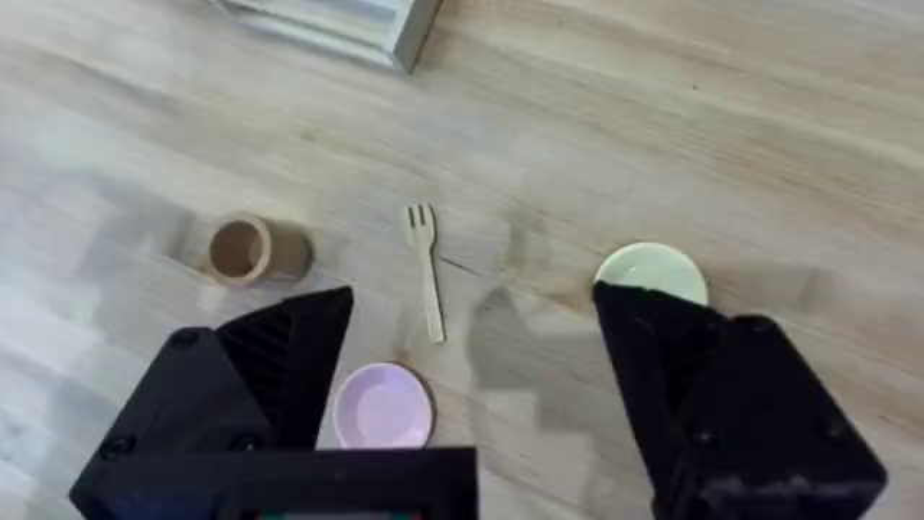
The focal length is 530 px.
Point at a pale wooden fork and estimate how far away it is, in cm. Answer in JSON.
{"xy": [419, 211], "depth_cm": 43.1}
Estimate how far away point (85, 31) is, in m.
0.526
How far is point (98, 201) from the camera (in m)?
0.495
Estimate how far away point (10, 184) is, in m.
0.518
